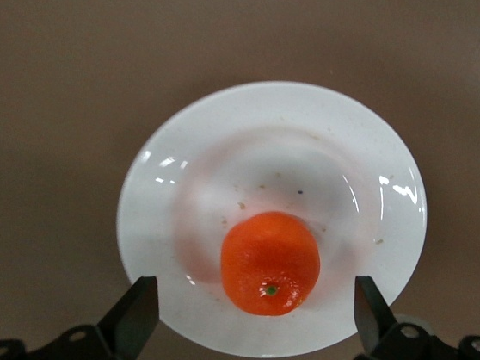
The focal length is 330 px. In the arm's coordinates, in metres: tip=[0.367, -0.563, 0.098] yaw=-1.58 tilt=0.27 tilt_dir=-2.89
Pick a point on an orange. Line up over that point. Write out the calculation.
Orange: at (270, 254)
Going straight down, the gripper lands at: (254, 191)
Offset right in the picture ≈ 0.009 m
Offset up in the picture ≈ -0.021 m
Picture right, in the arm's axes = (cos(yaw), sin(yaw)) = (cos(-1.58), sin(-1.58)) = (-0.009, -1.000)
Picture up, in the arm's axes = (-sin(yaw), cos(yaw)) = (1.000, -0.009)
Move = offset right · picture right + offset up · picture up = 0.009 · (-0.009, -1.000) + (-0.021) · (1.000, -0.009) = (-0.021, -0.009) m
Target = tip + move = (0.367, -0.563) + (-0.021, -0.009) = (0.346, -0.572) m
Length of the move = √((-0.021)² + (-0.009)²) = 0.023 m
Lined up before the move (within 0.02 m)? 0.023 ≥ 0.02, so no
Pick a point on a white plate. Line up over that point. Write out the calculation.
White plate: at (297, 149)
Going straight down, the gripper lands at: (254, 191)
Offset right in the picture ≈ 0.034 m
Offset up in the picture ≈ 0.033 m
Picture right, in the arm's axes = (cos(yaw), sin(yaw)) = (cos(-1.58), sin(-1.58)) = (-0.009, -1.000)
Picture up, in the arm's axes = (-sin(yaw), cos(yaw)) = (1.000, -0.009)
Move = offset right · picture right + offset up · picture up = 0.034 · (-0.009, -1.000) + 0.033 · (1.000, -0.009) = (0.033, -0.034) m
Target = tip + move = (0.367, -0.563) + (0.033, -0.034) = (0.400, -0.597) m
Length of the move = √(0.033² + (-0.034)²) = 0.047 m
Lined up before the move (within 0.02 m)? 0.047 ≥ 0.02, so no
